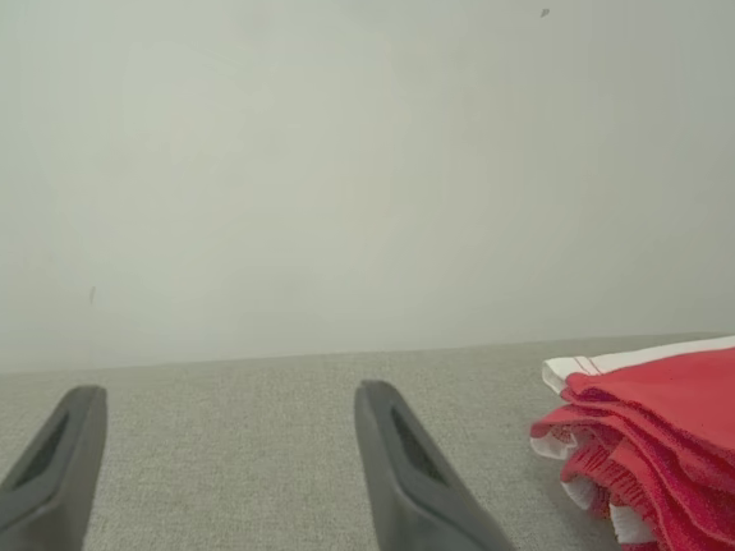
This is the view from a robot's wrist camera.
I'd like the distance from the camera to the spot at column 416, row 124. Measure in centimeters. Roughly is fine. Digits only.
Answer: 48
Compare the spot at column 496, row 258 with the spot at column 626, row 388: which one is closer to the camera?
Answer: spot at column 626, row 388
Who's closer to the camera, the spot at column 531, row 252 or the spot at column 501, row 440?
Answer: spot at column 501, row 440
Could you estimate how far the spot at column 459, row 62 is from the camera? Measure in centimeters. Roughly is fine. Digits only.
Answer: 47
Based on this photo, what's the distance between the spot at column 531, row 252 and the spot at column 501, row 440? Measure in centimeters. Roughly is fine. Digits only.
Answer: 25
Find the distance between the spot at column 697, row 255 and the camera. Measure in centimeters. Roughly is fine. Digits only.
Answer: 53
